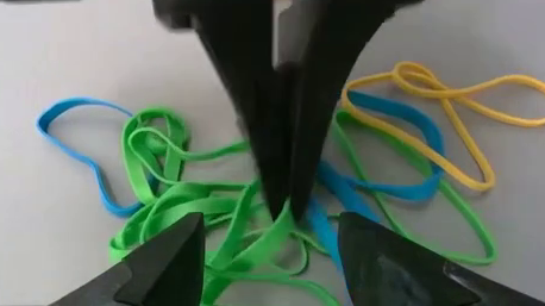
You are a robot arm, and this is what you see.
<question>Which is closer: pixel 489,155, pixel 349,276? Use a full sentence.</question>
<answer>The nearer to the camera, of pixel 489,155 and pixel 349,276, is pixel 349,276.</answer>
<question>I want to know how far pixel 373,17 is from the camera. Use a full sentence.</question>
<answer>The depth of pixel 373,17 is 10.5 cm.</answer>
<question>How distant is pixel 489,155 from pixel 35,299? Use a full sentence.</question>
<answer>Measured in 3D, the distance from pixel 35,299 to pixel 489,155 is 18.6 cm.</answer>
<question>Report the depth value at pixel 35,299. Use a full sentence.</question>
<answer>The distance from the camera to pixel 35,299 is 13.3 cm.</answer>
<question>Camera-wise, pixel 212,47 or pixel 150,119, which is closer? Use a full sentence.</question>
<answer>Of pixel 212,47 and pixel 150,119, the camera is closer to pixel 212,47.</answer>
